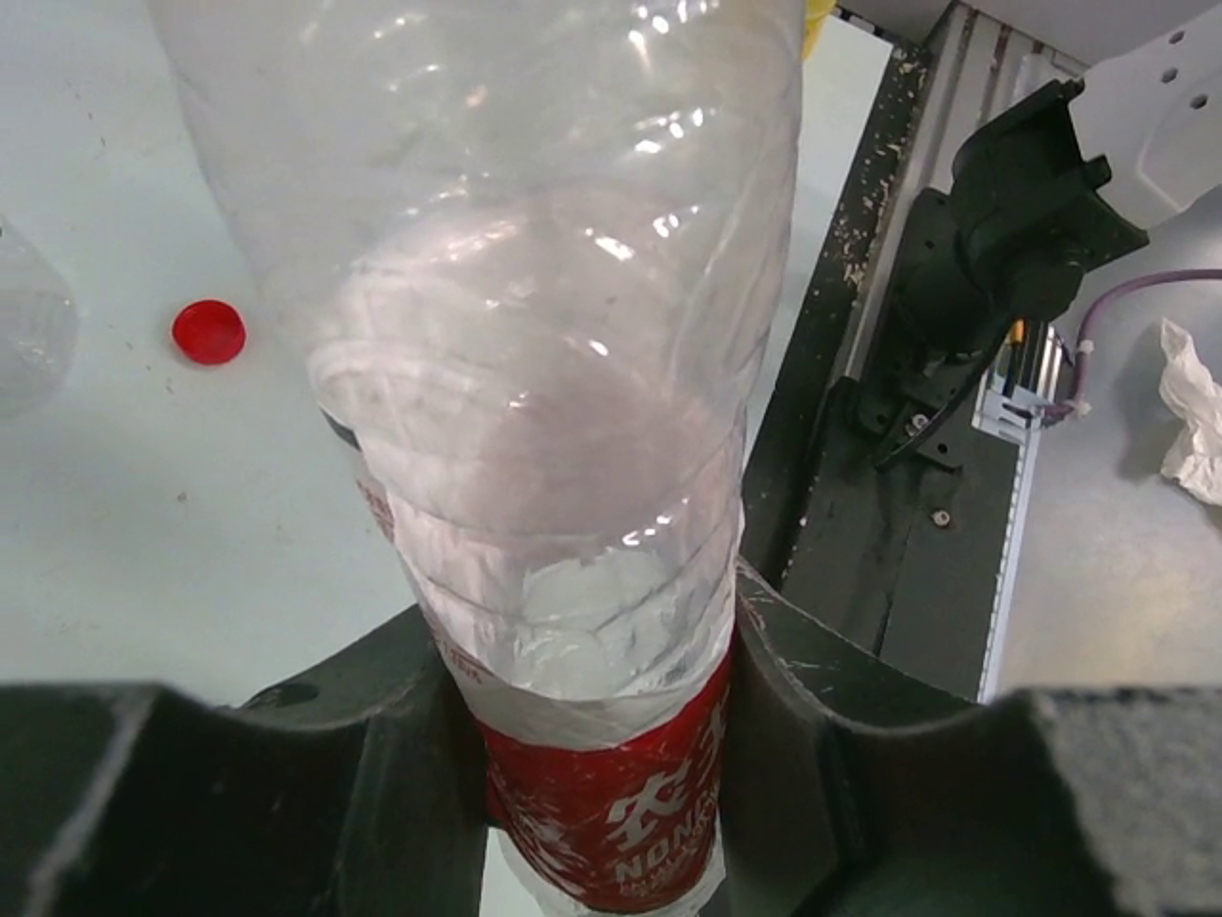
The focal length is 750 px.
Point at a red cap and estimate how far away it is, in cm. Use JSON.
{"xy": [209, 333], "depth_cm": 37.2}
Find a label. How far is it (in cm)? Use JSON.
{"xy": [611, 805], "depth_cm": 9.6}
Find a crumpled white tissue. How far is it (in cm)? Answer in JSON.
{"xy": [1194, 413], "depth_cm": 46.3}
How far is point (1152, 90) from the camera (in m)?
0.309
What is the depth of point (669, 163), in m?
0.064
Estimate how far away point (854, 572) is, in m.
0.398
